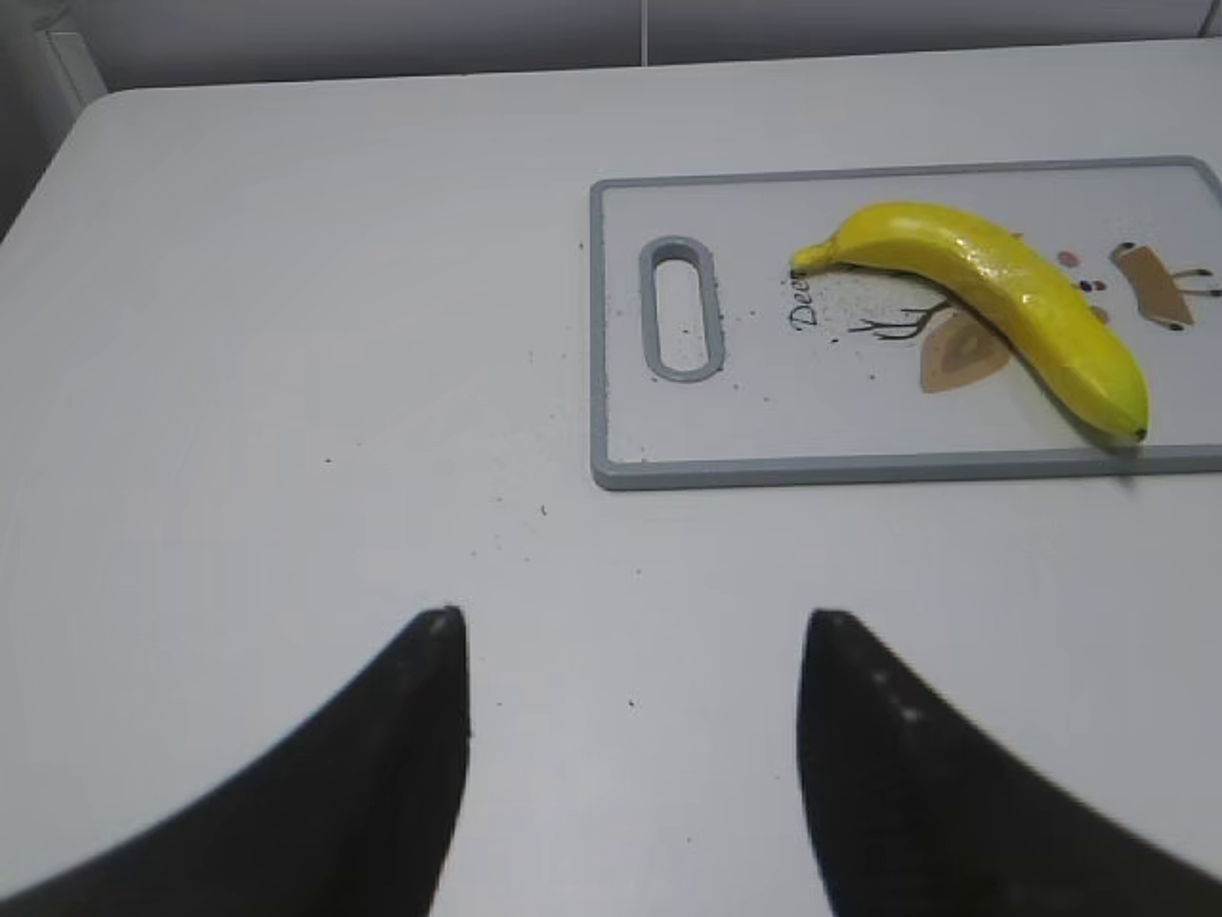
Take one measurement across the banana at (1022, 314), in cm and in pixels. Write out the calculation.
Real span ≈ 16.1 cm
Edge pixels: (846, 222), (1143, 378)
Span in the image = √((1143 − 846)² + (378 − 222)²) = 335 px
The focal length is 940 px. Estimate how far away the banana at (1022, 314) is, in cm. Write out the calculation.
Distance from the camera = focal length × real span / span in the image = 940 × 16.1 / 335 = 45.2 cm
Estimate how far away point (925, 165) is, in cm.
56.4
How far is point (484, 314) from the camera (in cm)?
49.2
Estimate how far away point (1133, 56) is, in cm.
63.9
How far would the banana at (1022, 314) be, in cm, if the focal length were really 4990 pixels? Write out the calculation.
Distance from the camera = focal length × real span / span in the image = 4990 × 16.1 / 335 = 239.8 cm
